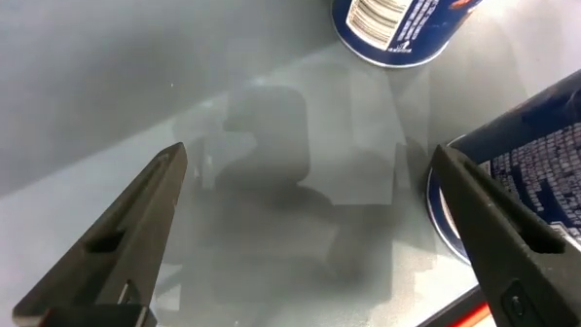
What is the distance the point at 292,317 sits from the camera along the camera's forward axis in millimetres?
134

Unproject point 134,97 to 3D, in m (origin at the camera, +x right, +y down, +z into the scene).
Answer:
(-0.081, -0.034, 0.164)

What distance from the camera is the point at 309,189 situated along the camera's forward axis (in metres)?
0.152

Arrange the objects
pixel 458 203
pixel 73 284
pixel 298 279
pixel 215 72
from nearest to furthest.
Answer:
1. pixel 73 284
2. pixel 458 203
3. pixel 298 279
4. pixel 215 72

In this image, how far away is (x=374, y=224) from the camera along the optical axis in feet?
0.486

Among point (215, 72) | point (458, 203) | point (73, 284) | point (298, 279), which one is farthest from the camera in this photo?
point (215, 72)

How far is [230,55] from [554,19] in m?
0.190

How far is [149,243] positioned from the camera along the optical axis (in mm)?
90

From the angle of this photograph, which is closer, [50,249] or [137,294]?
[137,294]

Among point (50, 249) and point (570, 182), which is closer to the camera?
point (570, 182)

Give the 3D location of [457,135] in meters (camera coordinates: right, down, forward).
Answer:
(0.086, -0.014, 0.163)

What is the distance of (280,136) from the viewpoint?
6.30 inches

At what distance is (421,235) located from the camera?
0.147 m

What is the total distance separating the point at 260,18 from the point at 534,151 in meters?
0.148

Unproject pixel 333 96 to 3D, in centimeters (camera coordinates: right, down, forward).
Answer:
(2.2, -3.5, 16.8)

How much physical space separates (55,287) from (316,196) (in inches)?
4.19

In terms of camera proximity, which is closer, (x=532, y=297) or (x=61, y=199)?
(x=532, y=297)

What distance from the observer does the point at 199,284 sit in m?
0.137

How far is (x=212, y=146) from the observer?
0.157 m

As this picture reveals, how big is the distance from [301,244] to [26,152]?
141mm

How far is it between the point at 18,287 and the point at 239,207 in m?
0.101

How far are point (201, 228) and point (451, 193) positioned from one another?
4.13 inches

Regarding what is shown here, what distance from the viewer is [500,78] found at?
0.175 metres
